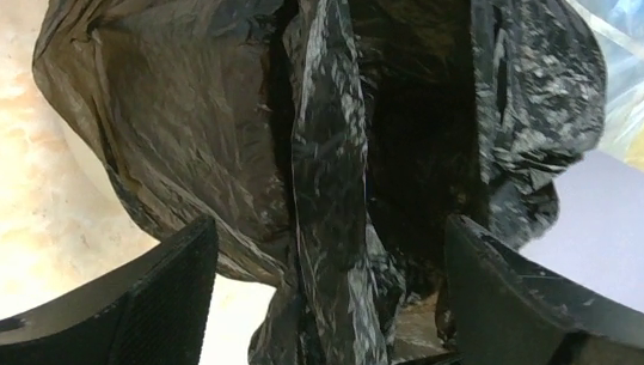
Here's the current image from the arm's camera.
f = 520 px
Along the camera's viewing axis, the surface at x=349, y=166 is 16 centimetres out.
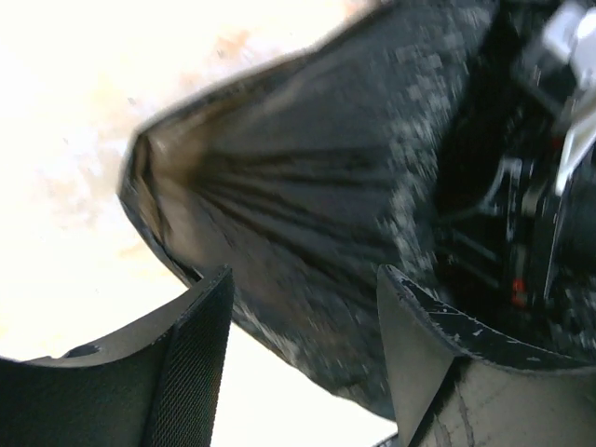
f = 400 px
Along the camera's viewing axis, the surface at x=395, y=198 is 17 centimetres out.
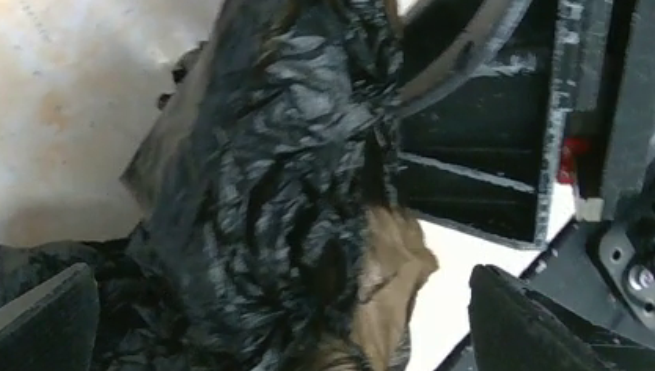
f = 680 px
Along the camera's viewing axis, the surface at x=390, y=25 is 17 centimetres out.
